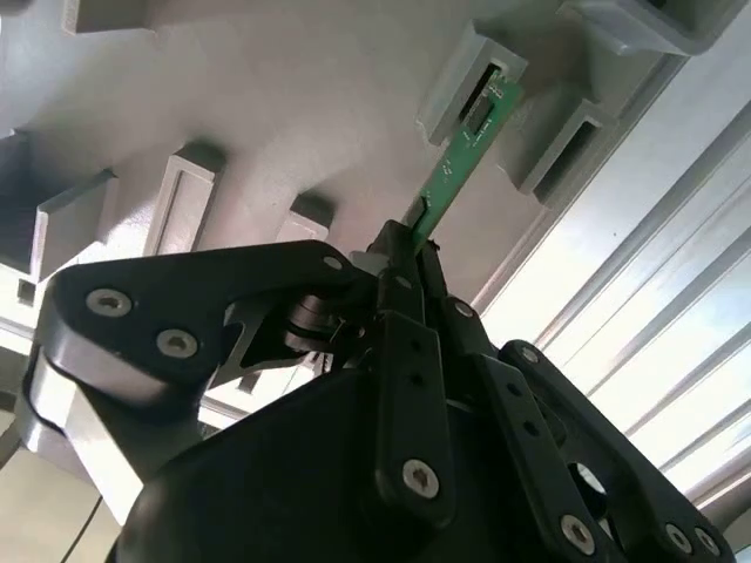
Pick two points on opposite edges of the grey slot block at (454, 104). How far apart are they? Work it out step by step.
Actual size ~ 3.5 cm
Edge pixels: (428, 140), (499, 44)
Size in the image = sqrt((499 - 428)**2 + (140 - 44)**2) = 119 px
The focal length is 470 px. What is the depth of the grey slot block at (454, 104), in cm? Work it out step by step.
Depth = focal length * actual size / size in the image = 470 * 3.5 / 119 = 13.8 cm
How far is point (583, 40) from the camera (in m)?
0.15
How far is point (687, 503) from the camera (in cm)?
9.1
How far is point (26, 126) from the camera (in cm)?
18.0
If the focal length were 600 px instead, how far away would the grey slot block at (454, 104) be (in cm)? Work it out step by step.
Depth = focal length * actual size / size in the image = 600 * 3.5 / 119 = 17.6 cm
